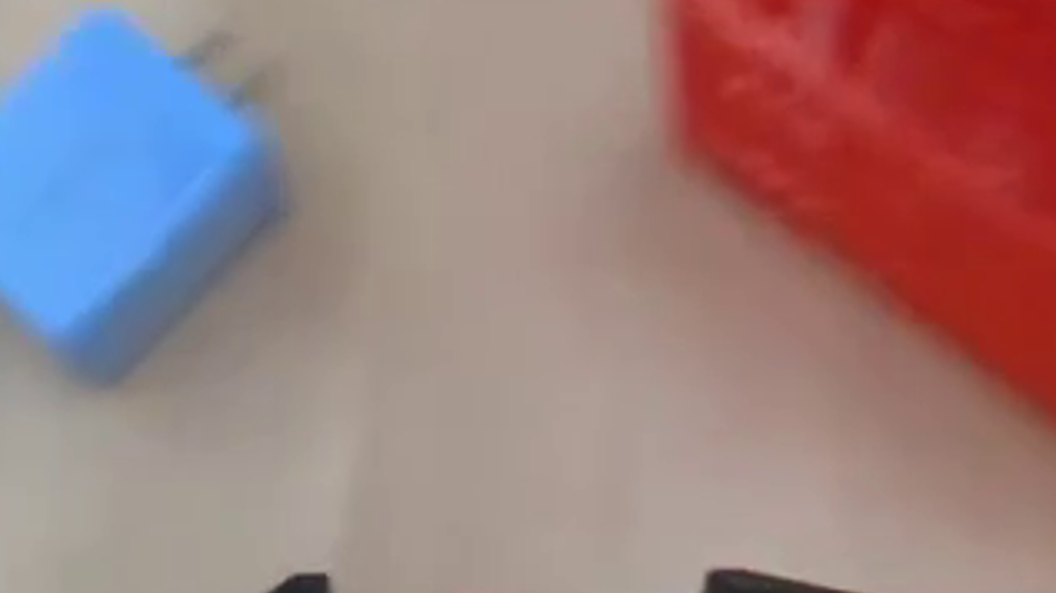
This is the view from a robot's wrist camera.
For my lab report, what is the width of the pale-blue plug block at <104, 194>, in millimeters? Approximately 54 mm.
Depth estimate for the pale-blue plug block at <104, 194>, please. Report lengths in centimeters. Approximately 19.5 cm.
